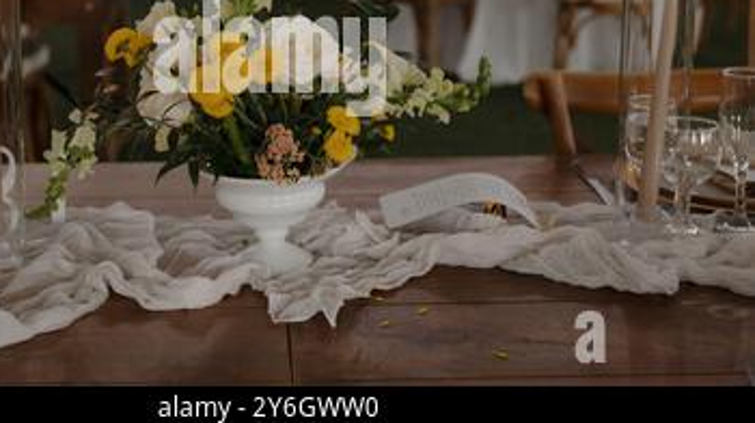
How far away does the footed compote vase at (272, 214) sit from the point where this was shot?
208cm
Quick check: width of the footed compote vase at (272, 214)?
11cm
